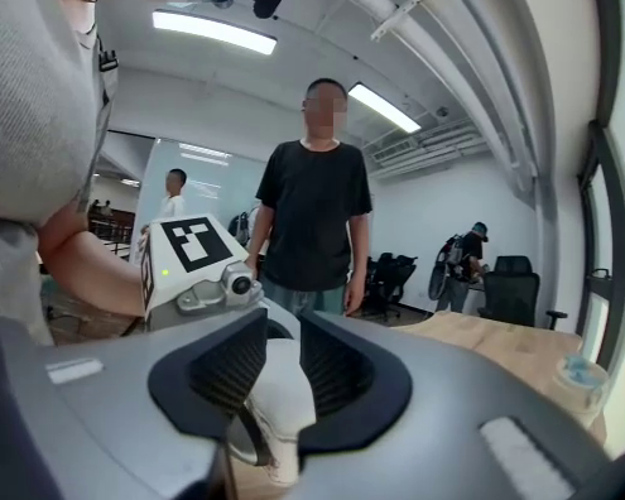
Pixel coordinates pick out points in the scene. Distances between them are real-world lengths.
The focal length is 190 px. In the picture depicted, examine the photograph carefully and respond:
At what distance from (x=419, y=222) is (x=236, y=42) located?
12.880 feet

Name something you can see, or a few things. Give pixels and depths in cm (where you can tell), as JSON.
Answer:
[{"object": "black shirt", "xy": [311, 215], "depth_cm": 73.6}, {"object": "container", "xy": [578, 389]}]

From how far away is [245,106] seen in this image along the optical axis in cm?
255.8

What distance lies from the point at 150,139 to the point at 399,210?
4.792 metres

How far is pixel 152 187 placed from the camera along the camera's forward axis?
2.116 m

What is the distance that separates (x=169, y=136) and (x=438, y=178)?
470.9 cm

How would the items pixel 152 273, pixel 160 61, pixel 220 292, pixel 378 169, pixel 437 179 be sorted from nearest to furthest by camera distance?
pixel 152 273
pixel 220 292
pixel 160 61
pixel 437 179
pixel 378 169

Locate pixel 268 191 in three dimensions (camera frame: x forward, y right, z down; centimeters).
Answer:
(80.5, -19.6, -26.1)

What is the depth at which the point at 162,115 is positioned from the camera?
6.337 feet

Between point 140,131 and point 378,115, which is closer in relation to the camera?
point 140,131

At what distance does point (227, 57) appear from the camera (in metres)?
1.651

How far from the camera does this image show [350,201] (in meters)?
0.770

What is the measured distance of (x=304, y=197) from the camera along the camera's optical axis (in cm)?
72.6

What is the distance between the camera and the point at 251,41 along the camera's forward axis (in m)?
1.079

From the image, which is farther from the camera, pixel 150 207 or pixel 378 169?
pixel 378 169

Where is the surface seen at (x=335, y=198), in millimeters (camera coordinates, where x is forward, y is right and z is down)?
(731, 92, -198)

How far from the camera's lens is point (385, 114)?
6.656 ft

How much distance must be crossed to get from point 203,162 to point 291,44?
83.58 inches
